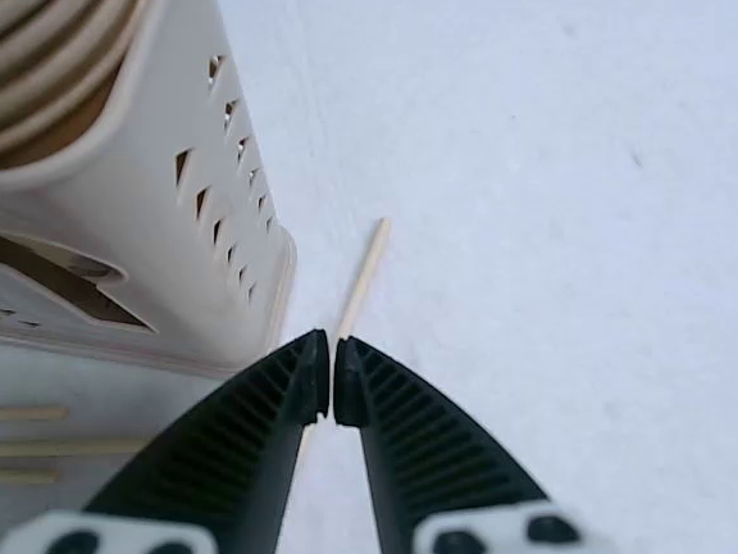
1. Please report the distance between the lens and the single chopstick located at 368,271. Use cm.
25.4
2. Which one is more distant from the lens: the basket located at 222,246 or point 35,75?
basket located at 222,246
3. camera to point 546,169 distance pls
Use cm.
26.9
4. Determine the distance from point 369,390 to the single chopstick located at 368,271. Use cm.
14.0
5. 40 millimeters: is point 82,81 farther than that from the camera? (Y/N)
Y.
